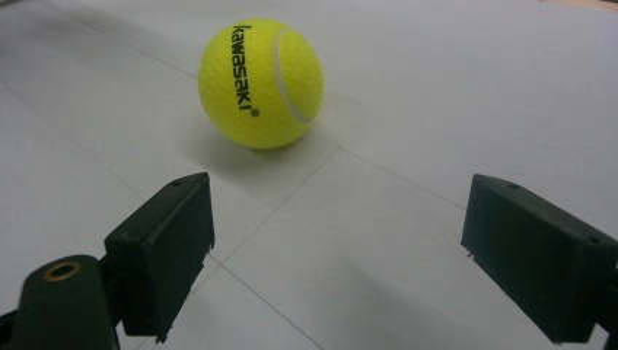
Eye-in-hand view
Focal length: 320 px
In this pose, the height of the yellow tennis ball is 66 mm.
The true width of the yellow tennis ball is 61 mm.
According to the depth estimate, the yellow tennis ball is 143 mm from the camera.
